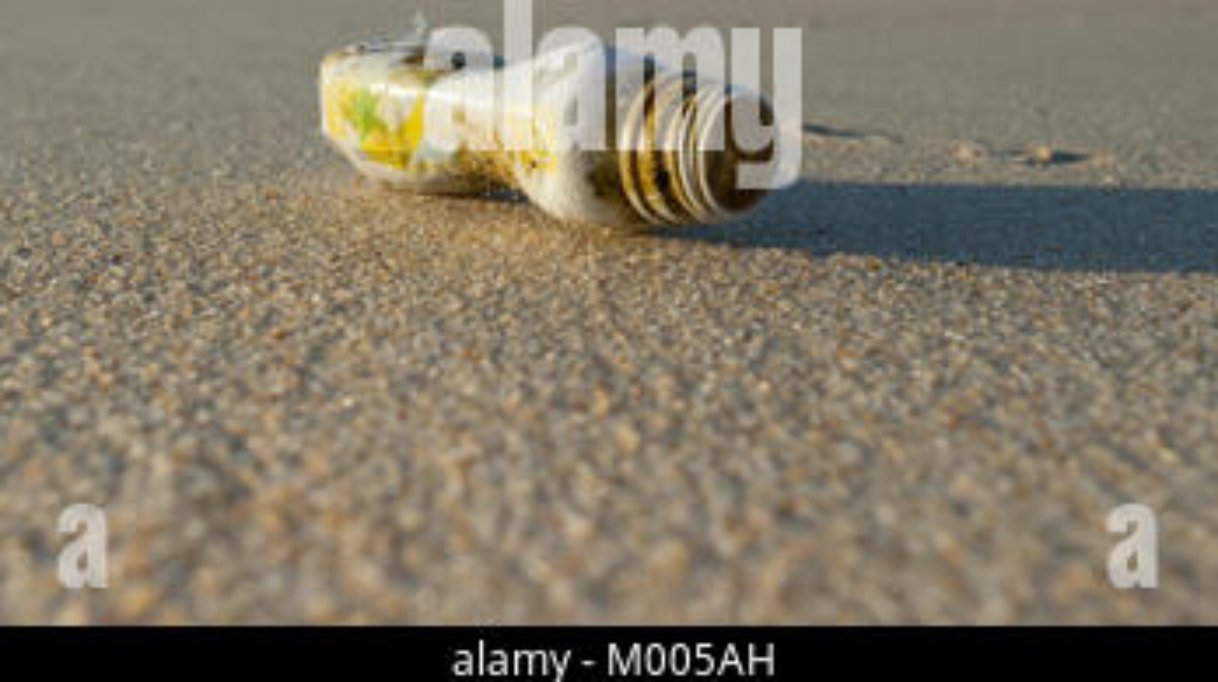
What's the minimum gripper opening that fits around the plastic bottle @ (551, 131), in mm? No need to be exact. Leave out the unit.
33

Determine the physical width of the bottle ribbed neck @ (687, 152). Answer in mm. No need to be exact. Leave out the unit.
27

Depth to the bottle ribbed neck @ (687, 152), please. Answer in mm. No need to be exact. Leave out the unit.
319

